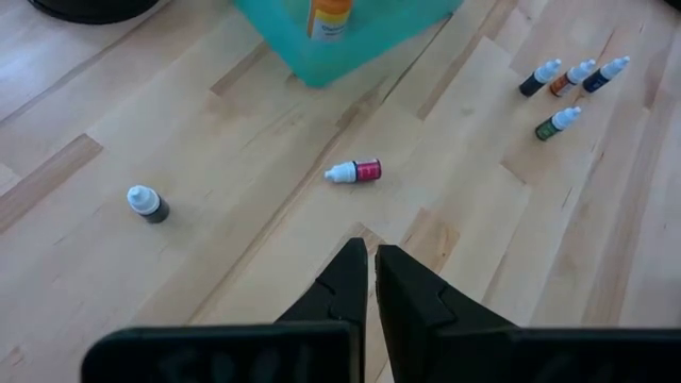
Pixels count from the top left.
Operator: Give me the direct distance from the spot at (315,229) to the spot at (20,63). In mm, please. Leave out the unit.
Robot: 281
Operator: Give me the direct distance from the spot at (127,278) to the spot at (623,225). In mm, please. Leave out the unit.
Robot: 460
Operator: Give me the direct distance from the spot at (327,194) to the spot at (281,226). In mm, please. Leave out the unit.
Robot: 48
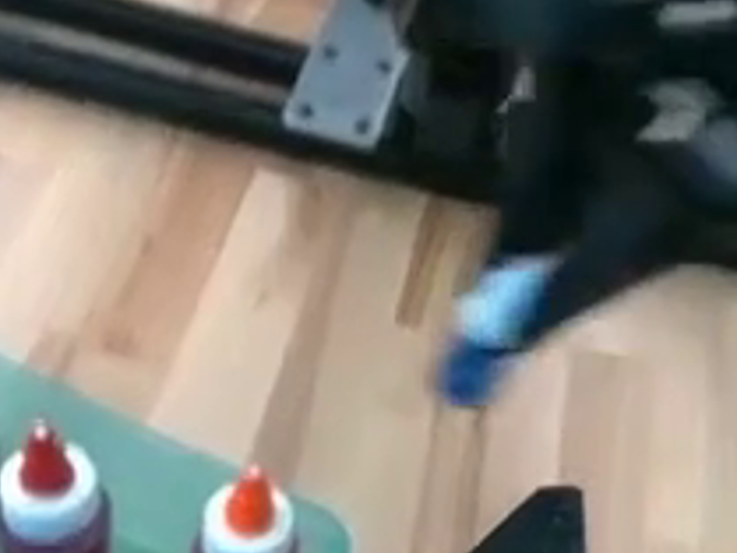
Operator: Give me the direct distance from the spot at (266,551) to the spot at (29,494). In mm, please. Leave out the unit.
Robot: 71
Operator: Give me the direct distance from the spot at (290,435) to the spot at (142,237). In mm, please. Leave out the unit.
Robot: 130
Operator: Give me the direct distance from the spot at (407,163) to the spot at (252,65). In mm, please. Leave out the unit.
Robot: 106
